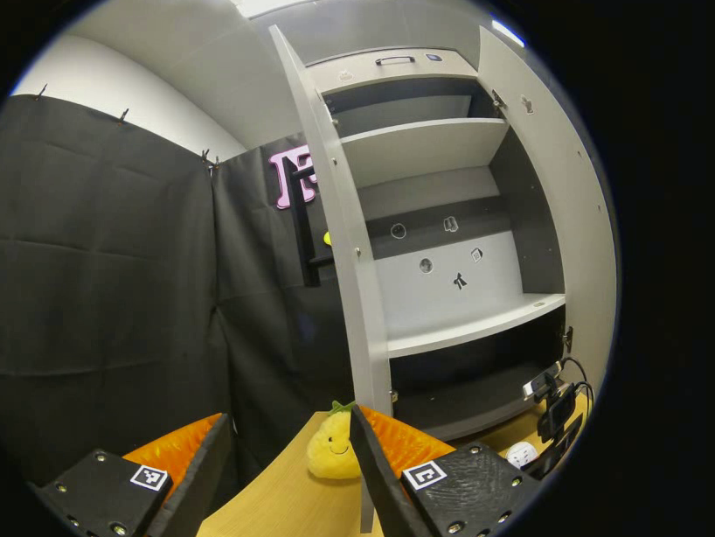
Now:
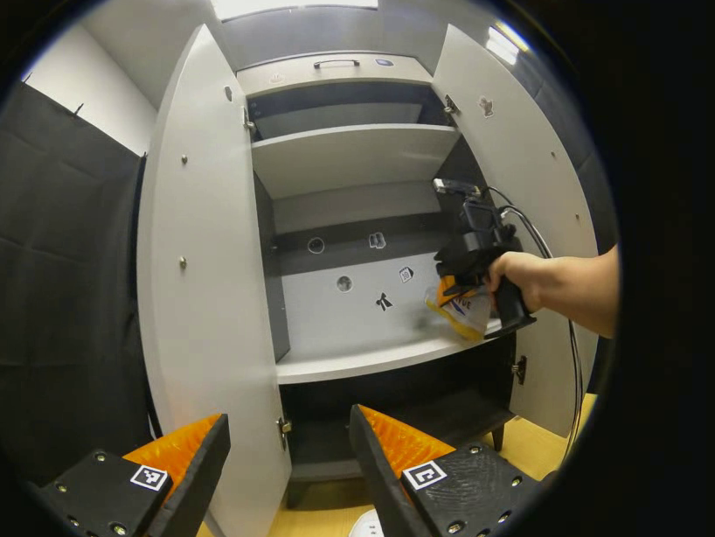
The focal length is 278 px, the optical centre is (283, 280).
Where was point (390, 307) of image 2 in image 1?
[465, 286]
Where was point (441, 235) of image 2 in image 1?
[503, 217]
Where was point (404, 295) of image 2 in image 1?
[476, 274]
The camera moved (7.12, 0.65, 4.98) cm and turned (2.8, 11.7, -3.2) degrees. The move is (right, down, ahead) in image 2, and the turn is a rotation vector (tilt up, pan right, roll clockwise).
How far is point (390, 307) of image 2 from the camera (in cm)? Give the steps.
In image 1: (465, 286)
Lens distortion: too large to triangulate
Estimated depth ≈ 64.8 cm
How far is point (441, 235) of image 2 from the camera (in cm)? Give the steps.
In image 1: (503, 217)
Lens distortion: too large to triangulate
Estimated depth ≈ 65.1 cm
